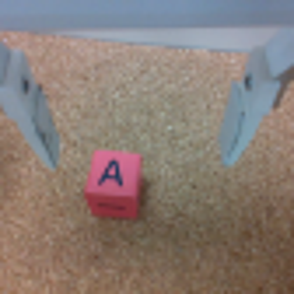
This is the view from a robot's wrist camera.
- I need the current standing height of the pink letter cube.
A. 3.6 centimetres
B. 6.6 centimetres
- A
